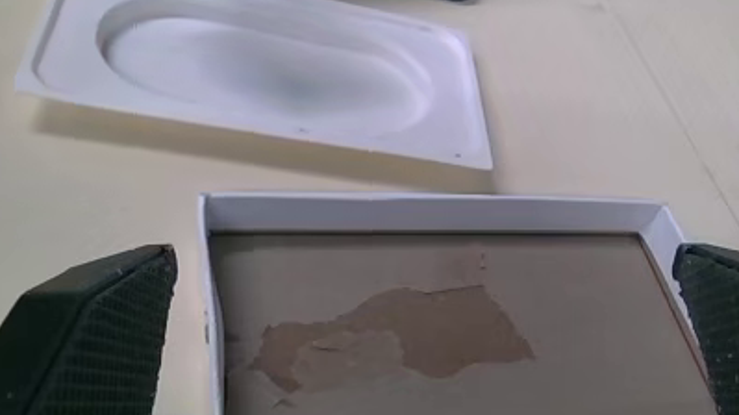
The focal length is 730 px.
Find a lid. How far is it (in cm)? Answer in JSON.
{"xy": [147, 39], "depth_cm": 28.2}
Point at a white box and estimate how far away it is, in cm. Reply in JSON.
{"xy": [226, 212], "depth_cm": 23.4}
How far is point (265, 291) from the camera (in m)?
0.227
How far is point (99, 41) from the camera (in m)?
0.273
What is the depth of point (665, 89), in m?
0.351
